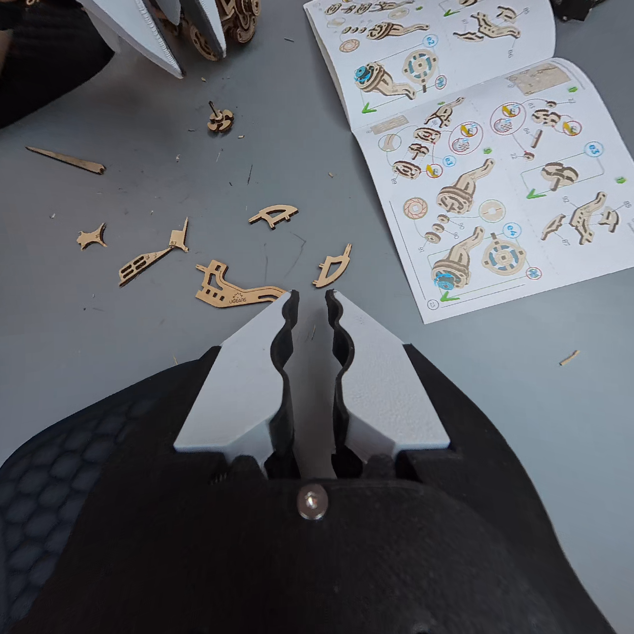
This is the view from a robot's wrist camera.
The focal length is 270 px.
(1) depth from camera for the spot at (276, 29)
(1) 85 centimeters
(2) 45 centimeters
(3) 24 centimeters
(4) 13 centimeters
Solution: 3
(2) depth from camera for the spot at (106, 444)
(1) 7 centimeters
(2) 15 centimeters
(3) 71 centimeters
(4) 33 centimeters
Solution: 2
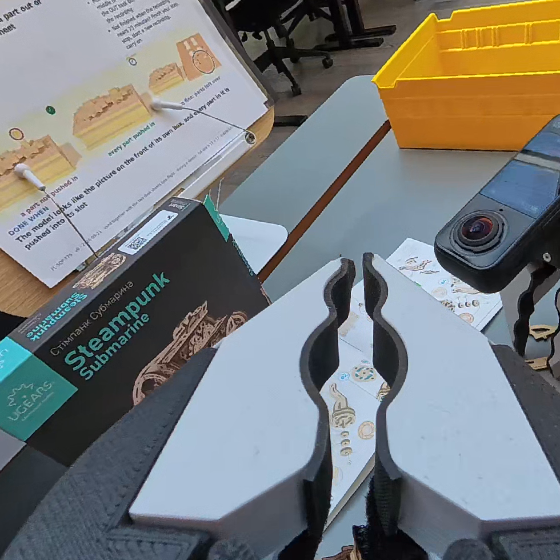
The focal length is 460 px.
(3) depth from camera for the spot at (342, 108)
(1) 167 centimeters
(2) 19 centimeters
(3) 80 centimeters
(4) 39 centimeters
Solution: 3
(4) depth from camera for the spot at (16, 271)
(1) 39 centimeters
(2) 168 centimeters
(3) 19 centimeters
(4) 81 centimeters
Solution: 1
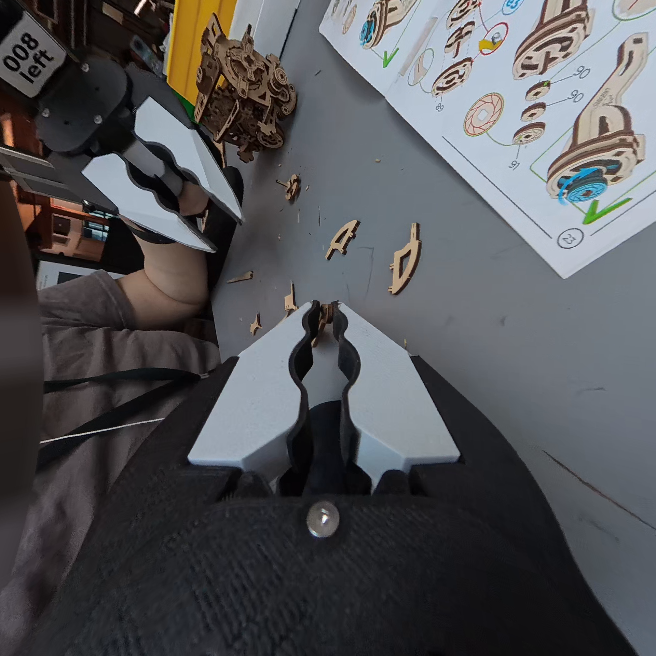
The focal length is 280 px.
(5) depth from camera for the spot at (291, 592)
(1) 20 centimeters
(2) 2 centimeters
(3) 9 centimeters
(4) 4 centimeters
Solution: 4
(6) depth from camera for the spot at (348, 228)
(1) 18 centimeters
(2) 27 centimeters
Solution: 1
